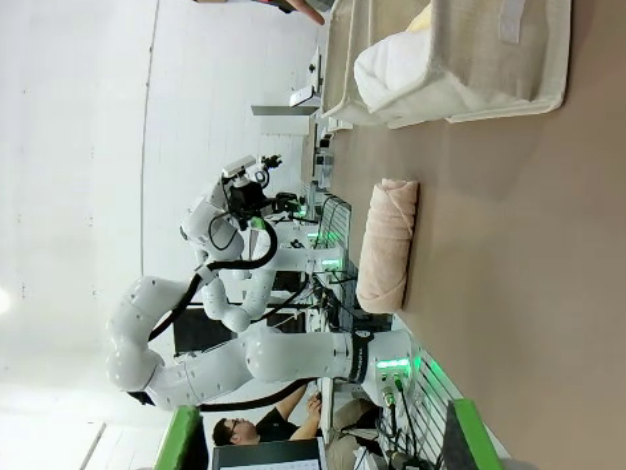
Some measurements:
<question>Hey, how wide's the cream towel? Round it.</question>
<answer>about 0.08 m</answer>
<question>which one is more distant the basket or the cream towel</question>
<answer>the cream towel</answer>
<question>I'm curious how long the cream towel is. Round it.</question>
<answer>about 0.21 m</answer>
<question>Determine the distance from the basket at x=475, y=53 to the cream towel at x=386, y=243. Round it.</question>
<answer>about 0.42 m</answer>
